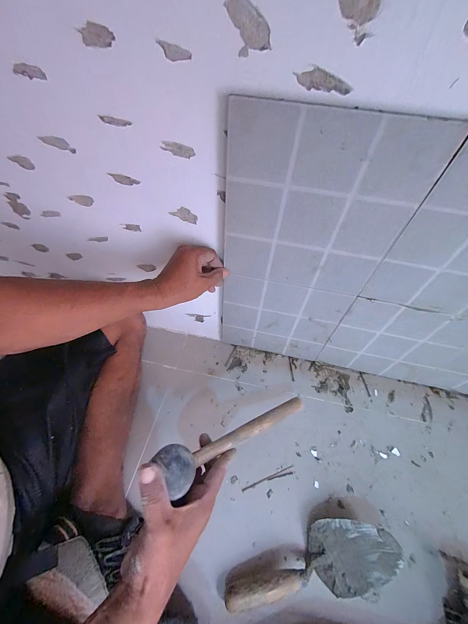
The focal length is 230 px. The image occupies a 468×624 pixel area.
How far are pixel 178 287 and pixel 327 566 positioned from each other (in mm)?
506

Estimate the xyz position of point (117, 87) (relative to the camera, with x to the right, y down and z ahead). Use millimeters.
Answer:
(-139, -269, 277)

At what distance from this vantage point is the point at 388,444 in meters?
0.495

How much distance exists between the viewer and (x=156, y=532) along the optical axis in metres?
0.226

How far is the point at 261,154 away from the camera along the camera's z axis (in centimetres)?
28.8

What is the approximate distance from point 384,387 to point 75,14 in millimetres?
806

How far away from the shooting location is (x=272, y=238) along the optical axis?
1.198 feet

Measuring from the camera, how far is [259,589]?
338mm

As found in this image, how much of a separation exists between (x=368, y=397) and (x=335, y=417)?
104 millimetres

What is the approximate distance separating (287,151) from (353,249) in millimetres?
171

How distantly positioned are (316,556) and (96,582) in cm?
33.0

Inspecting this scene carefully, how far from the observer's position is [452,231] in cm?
30.4

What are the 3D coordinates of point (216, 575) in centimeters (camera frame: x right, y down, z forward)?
(-2.7, 41.7, 36.5)

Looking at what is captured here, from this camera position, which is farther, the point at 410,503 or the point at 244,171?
the point at 410,503

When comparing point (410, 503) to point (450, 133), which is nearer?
point (450, 133)

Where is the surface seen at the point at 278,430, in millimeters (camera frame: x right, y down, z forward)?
(97, 259, 505)

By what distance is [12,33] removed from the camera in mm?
261

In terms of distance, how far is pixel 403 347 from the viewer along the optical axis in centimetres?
49.2

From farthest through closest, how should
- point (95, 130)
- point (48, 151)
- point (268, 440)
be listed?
point (268, 440), point (48, 151), point (95, 130)

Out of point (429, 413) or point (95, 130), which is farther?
point (429, 413)

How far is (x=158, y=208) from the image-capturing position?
15.27 inches

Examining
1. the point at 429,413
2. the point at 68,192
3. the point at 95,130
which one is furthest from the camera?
the point at 429,413

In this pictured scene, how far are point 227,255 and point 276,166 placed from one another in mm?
159
